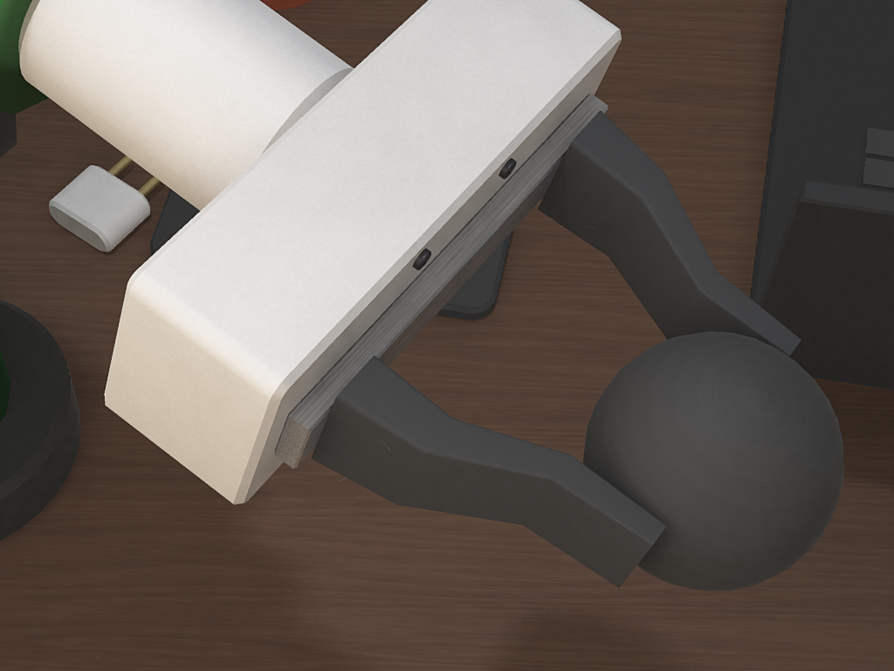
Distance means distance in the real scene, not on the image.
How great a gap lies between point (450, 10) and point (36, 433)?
1.302 ft

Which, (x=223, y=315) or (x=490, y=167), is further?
(x=490, y=167)

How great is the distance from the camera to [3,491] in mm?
762

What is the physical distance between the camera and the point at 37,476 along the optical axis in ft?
2.536

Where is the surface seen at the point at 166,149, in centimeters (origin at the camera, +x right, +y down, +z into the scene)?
(-6.2, -4.1, 42.1)

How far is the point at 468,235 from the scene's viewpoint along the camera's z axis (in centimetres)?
42.4

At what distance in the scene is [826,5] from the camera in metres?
0.949

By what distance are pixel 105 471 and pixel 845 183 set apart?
0.362m

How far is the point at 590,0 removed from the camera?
0.968 meters

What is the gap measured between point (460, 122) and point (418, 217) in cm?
2.9

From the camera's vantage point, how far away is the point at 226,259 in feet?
1.255

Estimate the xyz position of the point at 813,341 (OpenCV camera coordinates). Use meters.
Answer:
(0.150, 0.002, 0.782)

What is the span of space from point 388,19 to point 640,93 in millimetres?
134

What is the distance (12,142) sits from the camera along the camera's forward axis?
67.1 cm

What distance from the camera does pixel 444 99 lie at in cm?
42.0

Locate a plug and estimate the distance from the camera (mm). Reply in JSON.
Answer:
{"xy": [102, 205], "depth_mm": 868}

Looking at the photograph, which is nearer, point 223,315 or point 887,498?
point 223,315

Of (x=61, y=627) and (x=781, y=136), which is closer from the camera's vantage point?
(x=61, y=627)
